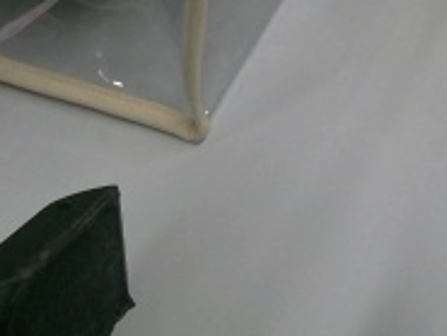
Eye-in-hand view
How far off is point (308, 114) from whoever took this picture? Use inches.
9.3 in.
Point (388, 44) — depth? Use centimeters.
26.3 cm.
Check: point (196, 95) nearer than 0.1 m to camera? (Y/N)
N.
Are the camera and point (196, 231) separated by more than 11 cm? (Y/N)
Y.
